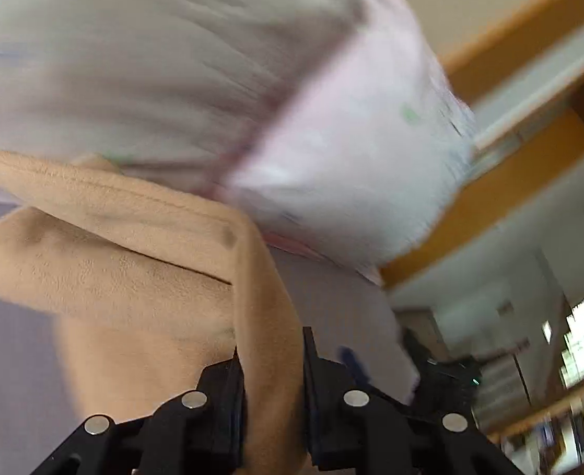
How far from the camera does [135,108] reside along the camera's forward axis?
209mm

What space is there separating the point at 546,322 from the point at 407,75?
14.183 feet

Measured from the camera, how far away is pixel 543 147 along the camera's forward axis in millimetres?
1369

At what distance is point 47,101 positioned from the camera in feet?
0.52

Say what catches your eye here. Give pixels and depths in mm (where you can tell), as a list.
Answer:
- tan garment (132, 252)
- floral pillow (121, 48): 166 mm

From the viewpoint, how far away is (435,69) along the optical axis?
0.37 m

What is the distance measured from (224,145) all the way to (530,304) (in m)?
4.49

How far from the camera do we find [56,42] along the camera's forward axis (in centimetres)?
13.2

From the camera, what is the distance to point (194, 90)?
0.757 ft

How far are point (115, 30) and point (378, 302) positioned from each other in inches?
26.06

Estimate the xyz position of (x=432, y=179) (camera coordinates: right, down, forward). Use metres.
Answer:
(0.224, -0.095, 0.477)

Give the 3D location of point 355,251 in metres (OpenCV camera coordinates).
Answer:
(0.114, 0.023, 0.570)

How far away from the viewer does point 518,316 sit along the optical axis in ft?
11.15

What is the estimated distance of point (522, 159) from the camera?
147.4 centimetres

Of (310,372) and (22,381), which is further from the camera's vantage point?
(22,381)

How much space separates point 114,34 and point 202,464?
22.8 centimetres

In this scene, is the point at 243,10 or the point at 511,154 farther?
the point at 511,154

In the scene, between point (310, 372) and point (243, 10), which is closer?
point (310, 372)
